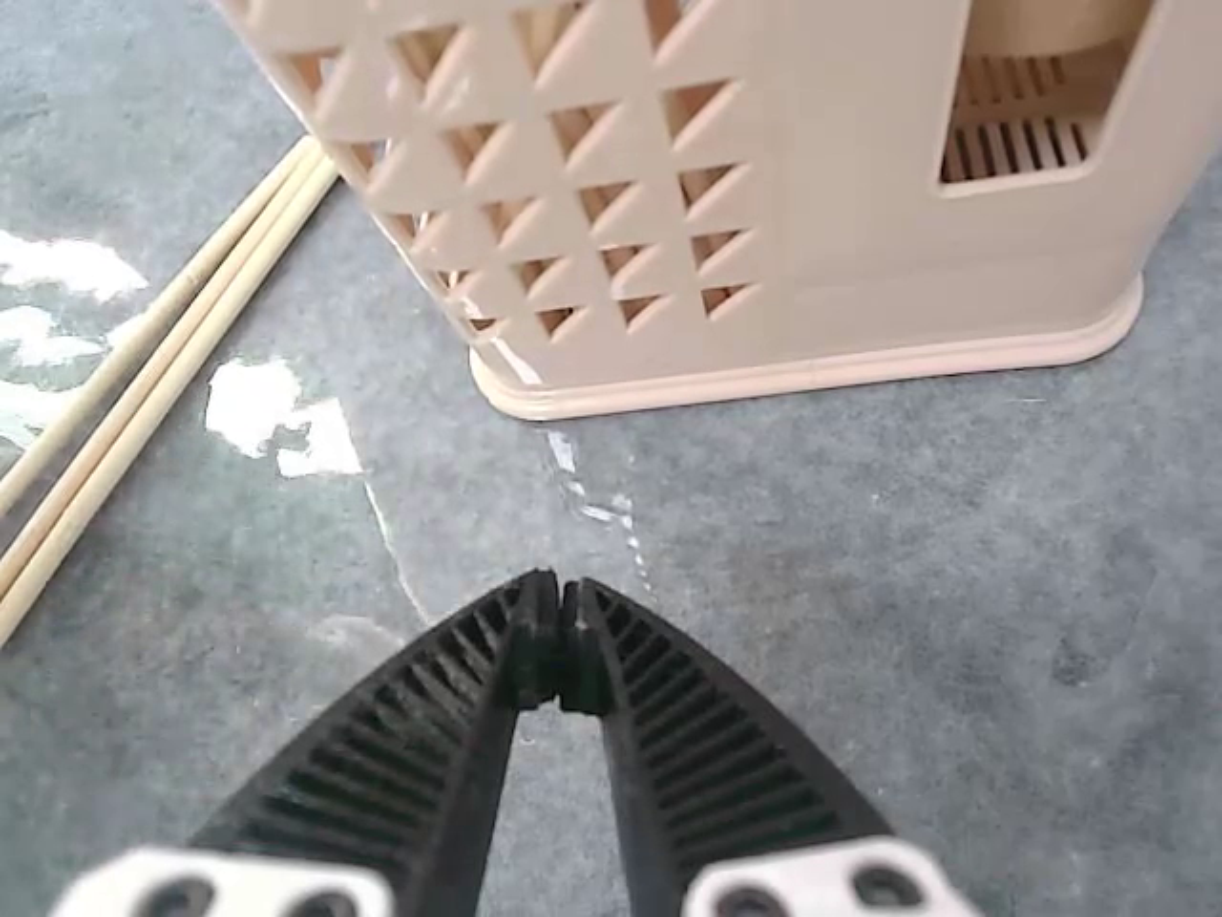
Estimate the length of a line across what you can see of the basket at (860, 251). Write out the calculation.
Real size ≈ 13.0 cm
Edges: (371, 210), (1175, 210)
Size in the image = 1175 - 371 = 804 px
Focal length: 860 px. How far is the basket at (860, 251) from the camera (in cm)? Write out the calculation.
Distance = focal length * real size / size in the image = 860 * 13.0 / 804 = 13.9 cm
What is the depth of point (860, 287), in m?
0.157
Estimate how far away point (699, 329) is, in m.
0.168
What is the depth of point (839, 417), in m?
0.185
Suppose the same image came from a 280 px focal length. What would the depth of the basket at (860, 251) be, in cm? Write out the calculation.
Distance = focal length * real size / size in the image = 280 * 13.0 / 804 = 4.5 cm
